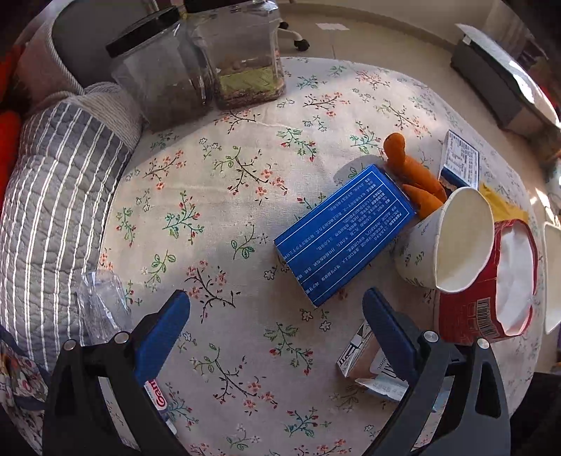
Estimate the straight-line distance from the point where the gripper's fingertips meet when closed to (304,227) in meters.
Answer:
0.047

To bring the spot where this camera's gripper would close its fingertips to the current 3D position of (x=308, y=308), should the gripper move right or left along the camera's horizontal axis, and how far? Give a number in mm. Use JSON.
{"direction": "right", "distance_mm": 27}

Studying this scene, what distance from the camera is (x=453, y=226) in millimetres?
104

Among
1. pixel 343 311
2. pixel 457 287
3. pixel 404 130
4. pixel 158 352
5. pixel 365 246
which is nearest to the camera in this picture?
pixel 158 352

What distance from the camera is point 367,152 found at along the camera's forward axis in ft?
0.677

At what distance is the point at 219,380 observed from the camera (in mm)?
155

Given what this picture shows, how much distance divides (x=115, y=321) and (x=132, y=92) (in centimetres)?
25.8

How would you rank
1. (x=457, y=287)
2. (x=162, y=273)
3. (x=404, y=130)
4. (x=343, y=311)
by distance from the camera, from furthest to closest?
(x=404, y=130) → (x=162, y=273) → (x=343, y=311) → (x=457, y=287)

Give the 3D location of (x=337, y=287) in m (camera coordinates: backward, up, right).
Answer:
(-0.136, -0.037, 0.041)

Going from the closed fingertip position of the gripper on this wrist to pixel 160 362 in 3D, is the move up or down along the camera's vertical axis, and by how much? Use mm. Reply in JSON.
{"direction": "down", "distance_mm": 21}

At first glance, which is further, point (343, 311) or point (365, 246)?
point (343, 311)

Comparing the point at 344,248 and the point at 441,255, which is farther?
the point at 344,248

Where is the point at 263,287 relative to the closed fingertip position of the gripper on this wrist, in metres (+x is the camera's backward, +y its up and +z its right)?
(-0.048, -0.011, -0.010)

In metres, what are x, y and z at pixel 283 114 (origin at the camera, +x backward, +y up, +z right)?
(-0.230, 0.141, 0.009)

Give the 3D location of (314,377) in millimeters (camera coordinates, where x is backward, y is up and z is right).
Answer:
(-152, -123, 32)

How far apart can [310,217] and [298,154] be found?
0.301 ft

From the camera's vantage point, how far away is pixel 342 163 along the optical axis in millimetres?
204

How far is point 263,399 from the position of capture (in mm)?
149

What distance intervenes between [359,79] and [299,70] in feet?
0.294

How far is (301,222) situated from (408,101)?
0.266m

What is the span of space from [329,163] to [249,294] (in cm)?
14.6

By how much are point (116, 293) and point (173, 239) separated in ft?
0.312

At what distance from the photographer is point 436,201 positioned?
0.524ft

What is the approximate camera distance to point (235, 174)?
8.29 inches

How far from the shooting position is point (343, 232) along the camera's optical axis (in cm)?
14.6

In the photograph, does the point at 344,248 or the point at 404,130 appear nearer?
the point at 344,248

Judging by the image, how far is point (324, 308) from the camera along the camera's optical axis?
0.169 metres
